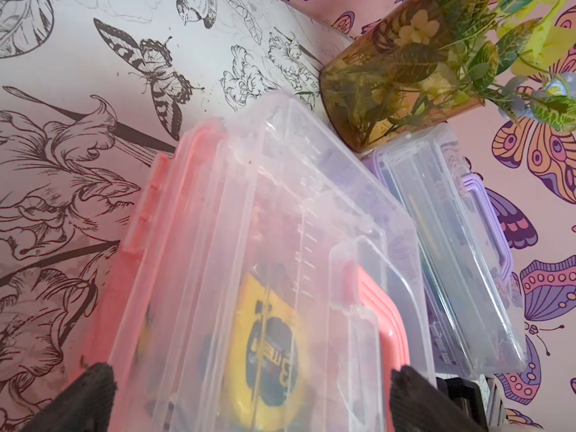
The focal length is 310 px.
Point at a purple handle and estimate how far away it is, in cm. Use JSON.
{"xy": [471, 179], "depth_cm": 37.2}
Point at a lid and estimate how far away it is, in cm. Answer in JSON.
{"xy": [422, 168], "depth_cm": 33.5}
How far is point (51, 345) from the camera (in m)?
0.16
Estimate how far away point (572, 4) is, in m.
0.52
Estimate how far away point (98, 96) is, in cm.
21.1
